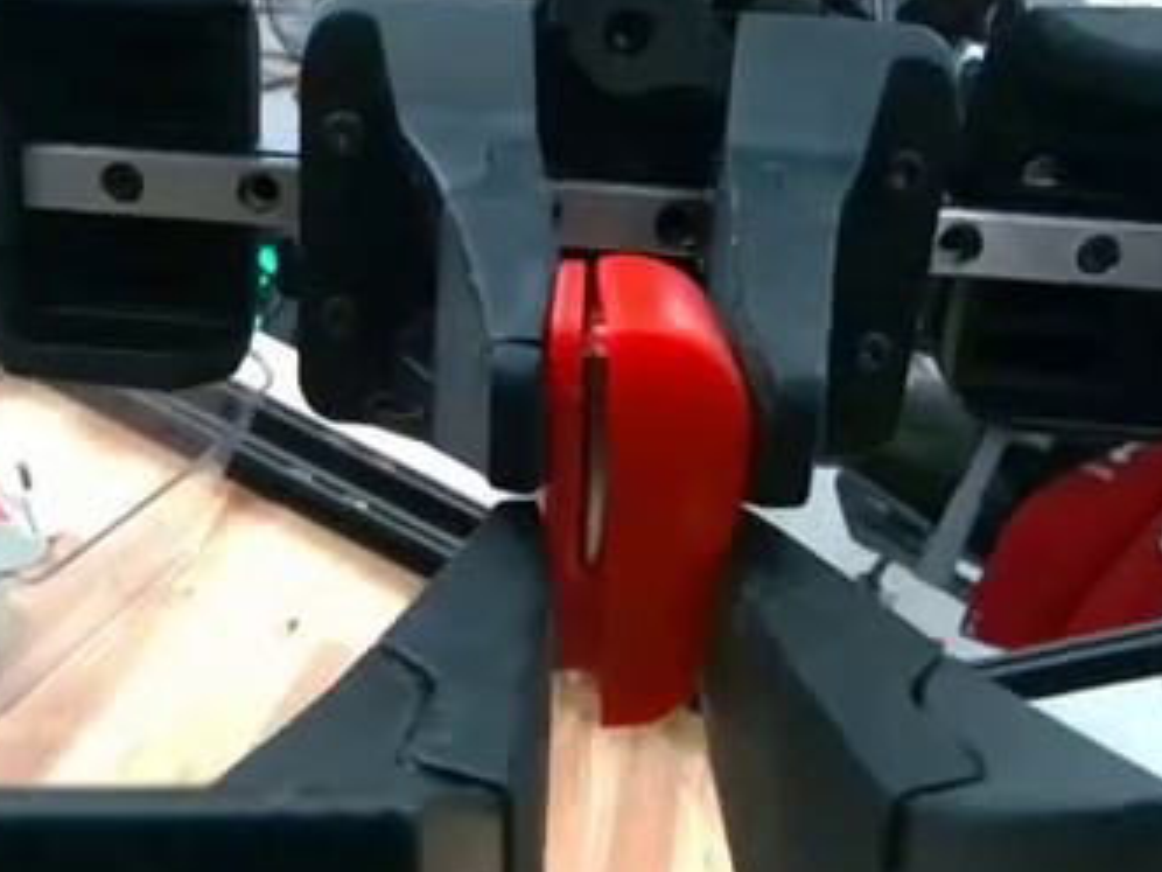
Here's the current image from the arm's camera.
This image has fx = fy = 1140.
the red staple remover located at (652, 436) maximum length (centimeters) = 4
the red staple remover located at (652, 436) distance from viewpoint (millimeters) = 91
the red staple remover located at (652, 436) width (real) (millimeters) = 16
